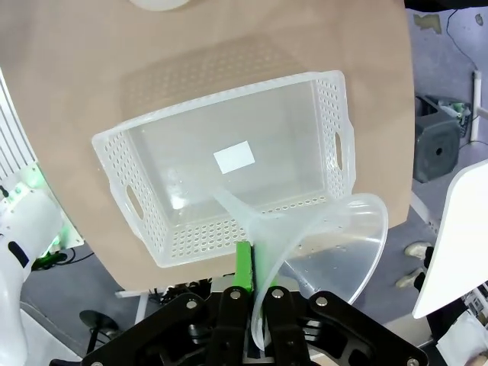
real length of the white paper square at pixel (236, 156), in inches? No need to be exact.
I'd put the white paper square at pixel (236, 156) at 2 in.

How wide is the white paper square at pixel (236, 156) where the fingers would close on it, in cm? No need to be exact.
Around 3 cm, I'd say.

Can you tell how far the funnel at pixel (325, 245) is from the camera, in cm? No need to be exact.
Around 16 cm.

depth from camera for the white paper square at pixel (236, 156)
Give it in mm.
The depth is 388 mm.

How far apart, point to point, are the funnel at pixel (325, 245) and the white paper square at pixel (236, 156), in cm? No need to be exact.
25 cm or so.

